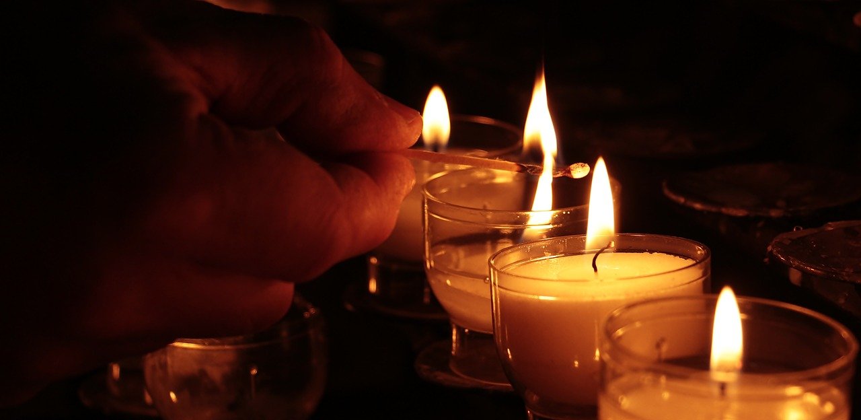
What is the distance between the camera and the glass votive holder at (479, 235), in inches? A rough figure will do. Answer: approx. 17 inches
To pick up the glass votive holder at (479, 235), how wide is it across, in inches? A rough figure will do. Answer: approx. 2 inches
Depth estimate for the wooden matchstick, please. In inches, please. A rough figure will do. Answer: approx. 16 inches
